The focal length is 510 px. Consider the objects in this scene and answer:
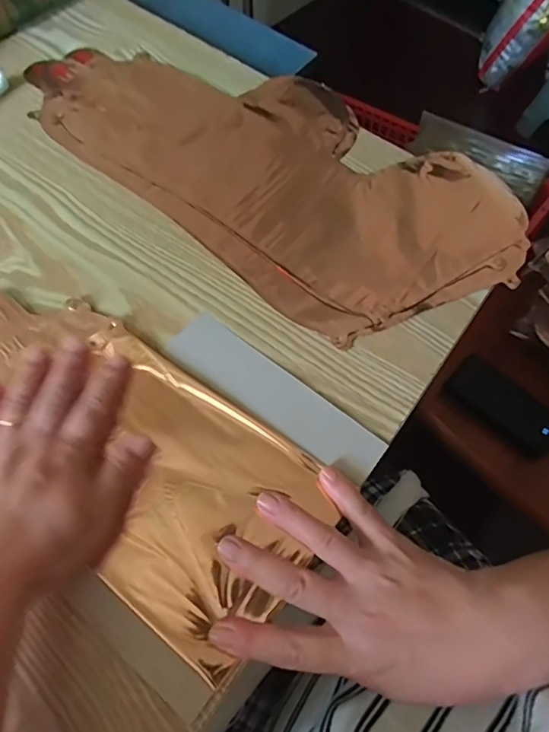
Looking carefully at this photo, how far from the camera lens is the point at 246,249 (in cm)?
40.3

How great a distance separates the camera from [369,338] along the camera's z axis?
0.373 metres

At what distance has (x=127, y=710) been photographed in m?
0.265

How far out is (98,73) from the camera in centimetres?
48.8

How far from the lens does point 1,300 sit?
365 mm

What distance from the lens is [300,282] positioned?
390 mm

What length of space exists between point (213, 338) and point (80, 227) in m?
0.150

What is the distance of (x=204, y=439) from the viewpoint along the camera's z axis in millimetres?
329

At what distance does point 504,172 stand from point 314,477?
0.678 meters

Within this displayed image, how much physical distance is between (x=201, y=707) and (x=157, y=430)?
0.514 ft

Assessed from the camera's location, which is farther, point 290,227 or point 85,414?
point 290,227

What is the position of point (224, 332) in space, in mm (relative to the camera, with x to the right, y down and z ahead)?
(-36, -24, 369)

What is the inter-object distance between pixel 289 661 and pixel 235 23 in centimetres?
61.0

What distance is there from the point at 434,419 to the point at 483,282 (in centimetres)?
34.1

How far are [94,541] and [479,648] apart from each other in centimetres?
21.3

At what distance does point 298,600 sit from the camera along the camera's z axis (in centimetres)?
28.0

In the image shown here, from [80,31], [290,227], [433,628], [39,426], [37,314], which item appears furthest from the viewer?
[80,31]

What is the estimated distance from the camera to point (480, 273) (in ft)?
1.333

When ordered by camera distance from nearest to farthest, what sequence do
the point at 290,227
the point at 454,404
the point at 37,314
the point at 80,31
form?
the point at 37,314 → the point at 290,227 → the point at 80,31 → the point at 454,404

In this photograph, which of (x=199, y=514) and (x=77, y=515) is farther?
(x=199, y=514)

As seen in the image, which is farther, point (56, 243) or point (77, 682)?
point (56, 243)

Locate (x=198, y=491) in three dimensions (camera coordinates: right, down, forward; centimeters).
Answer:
(-4.7, 7.8, 31.5)

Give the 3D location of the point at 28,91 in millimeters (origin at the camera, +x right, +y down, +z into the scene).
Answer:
(-229, -255, 471)
